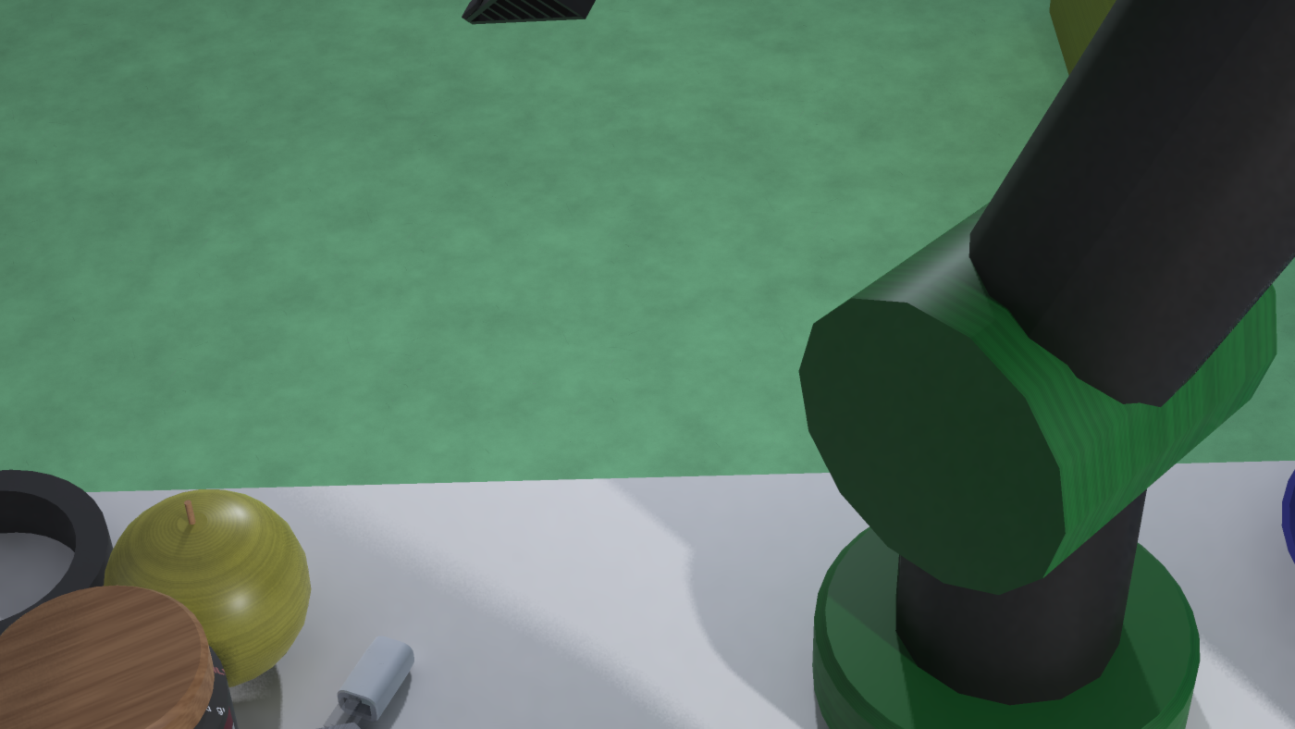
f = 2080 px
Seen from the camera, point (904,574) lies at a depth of 73.7 centimeters.
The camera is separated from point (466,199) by 249.1 centimeters.
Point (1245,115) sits 52.6 centimeters from the camera.
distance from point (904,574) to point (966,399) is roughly 12.7 centimeters
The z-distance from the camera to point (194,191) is 251.9 centimeters.
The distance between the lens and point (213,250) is 242.6 centimeters.
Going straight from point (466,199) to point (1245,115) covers 200.4 centimeters.
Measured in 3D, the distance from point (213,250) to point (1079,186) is 195.3 centimeters.
